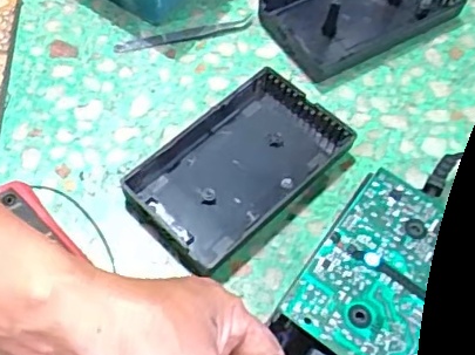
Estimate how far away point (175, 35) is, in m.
0.548
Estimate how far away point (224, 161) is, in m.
0.463
